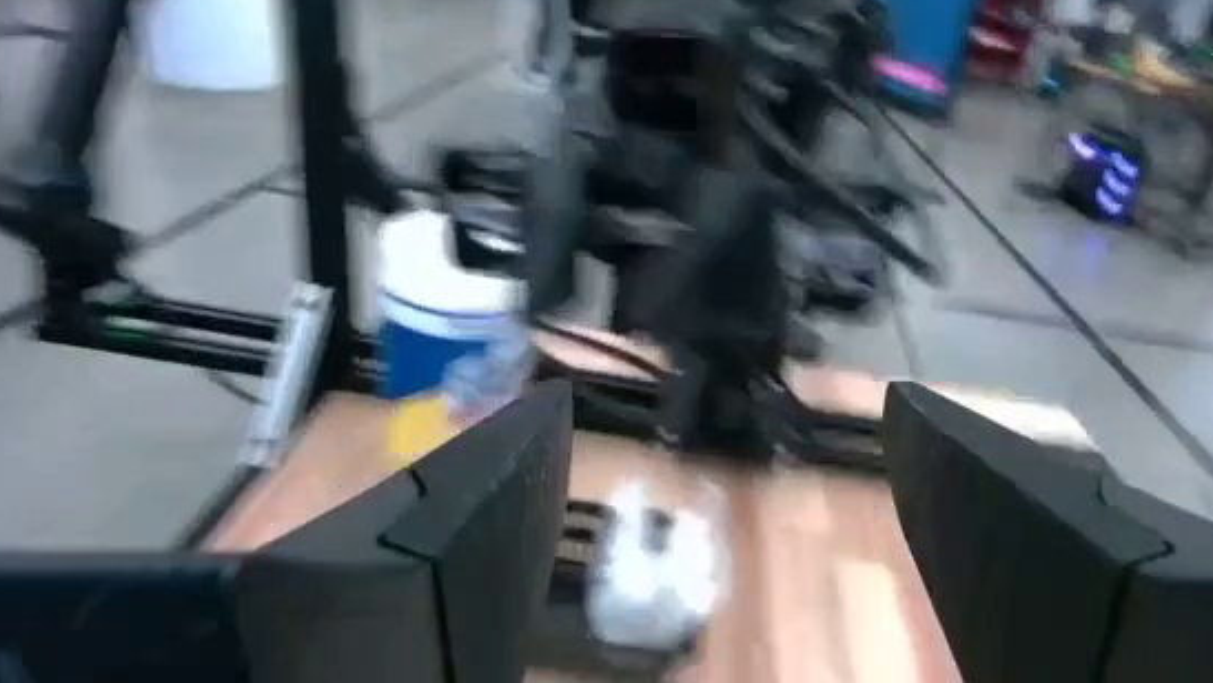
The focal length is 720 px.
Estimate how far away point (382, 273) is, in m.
0.47
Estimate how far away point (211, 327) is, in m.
0.68
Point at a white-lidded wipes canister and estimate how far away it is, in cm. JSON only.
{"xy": [455, 342], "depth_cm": 47.0}
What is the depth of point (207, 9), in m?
3.68
